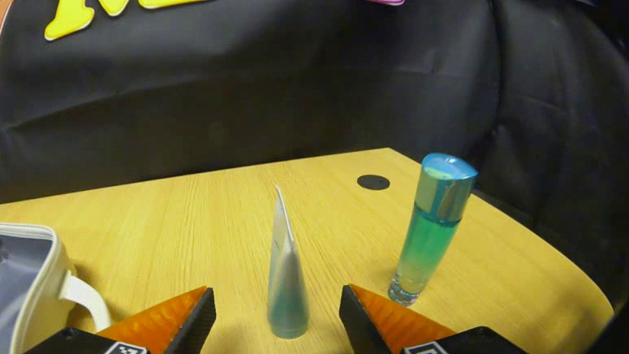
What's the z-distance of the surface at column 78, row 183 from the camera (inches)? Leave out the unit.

13.2

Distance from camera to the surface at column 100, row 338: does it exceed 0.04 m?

yes

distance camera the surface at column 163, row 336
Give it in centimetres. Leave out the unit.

7.3

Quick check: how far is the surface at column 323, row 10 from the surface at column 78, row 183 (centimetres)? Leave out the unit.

59.2

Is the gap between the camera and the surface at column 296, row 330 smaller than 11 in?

yes

